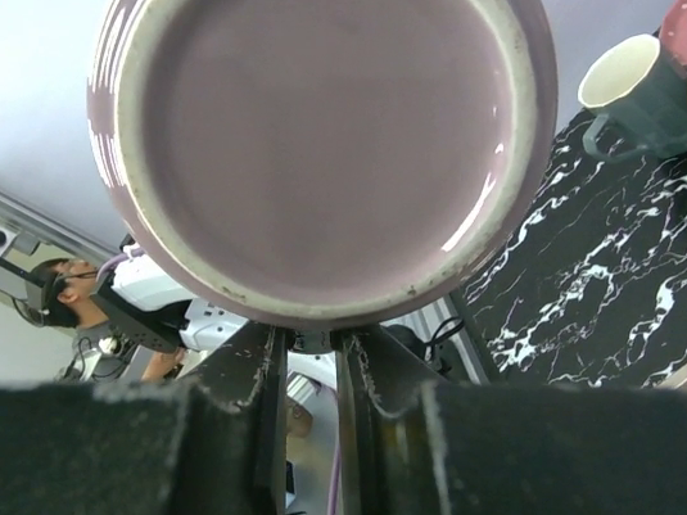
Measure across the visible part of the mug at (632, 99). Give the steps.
Actual span ≈ 11.2 cm
Edges: (616, 47), (648, 152)
Apparent span = √((648 - 616)² + (152 - 47)²) = 110 px
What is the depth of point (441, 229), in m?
0.093
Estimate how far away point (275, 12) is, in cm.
7.7
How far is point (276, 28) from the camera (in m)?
0.078
